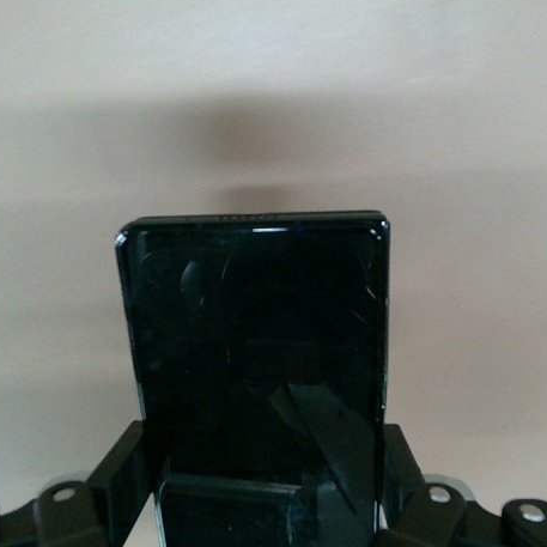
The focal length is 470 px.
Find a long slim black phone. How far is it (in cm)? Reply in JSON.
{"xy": [257, 312], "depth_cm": 12.4}
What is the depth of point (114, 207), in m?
0.21
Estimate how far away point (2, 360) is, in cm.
24.1
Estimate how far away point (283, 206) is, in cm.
21.8
